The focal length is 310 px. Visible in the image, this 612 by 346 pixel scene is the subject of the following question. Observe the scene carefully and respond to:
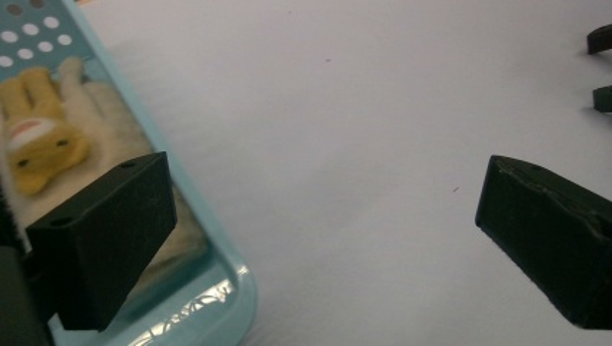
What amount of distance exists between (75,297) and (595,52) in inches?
17.27

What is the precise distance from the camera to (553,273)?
67 millimetres

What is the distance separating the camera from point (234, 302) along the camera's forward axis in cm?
18.0

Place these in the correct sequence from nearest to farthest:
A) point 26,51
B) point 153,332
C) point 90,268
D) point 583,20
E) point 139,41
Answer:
point 90,268 → point 153,332 → point 26,51 → point 139,41 → point 583,20

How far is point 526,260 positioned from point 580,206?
0.02 metres

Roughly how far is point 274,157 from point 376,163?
0.08 m

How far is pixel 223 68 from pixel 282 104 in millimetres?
66

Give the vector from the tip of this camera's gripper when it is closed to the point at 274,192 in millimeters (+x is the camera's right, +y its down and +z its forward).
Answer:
(-27, 18, 114)

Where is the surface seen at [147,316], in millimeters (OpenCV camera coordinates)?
(-91, 82, 179)

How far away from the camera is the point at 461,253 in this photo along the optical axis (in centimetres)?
20.8

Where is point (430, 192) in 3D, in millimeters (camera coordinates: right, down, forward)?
(91, 14, 229)

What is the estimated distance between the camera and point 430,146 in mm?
248

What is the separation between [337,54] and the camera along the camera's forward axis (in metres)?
0.29

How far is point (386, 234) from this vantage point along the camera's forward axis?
0.694 ft

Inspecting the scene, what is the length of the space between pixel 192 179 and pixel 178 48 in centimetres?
13.9

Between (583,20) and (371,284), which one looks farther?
(583,20)

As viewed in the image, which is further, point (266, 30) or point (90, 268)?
point (266, 30)

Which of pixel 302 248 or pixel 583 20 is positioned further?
pixel 583 20

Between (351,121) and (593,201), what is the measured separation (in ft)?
0.65

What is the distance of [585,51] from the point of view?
0.31 meters

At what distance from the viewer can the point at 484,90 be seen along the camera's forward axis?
28.0cm

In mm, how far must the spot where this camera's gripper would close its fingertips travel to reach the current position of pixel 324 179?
122

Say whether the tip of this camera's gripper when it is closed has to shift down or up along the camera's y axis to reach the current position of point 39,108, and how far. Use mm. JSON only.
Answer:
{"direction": "up", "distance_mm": 35}

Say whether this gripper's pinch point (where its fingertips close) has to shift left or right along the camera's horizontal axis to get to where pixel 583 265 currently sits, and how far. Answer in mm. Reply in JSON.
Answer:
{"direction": "right", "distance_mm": 49}

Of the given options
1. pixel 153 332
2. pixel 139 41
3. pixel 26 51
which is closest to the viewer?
pixel 153 332

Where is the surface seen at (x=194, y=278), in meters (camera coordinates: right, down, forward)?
(-0.068, 0.064, 0.189)

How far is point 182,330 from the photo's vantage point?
0.577 ft
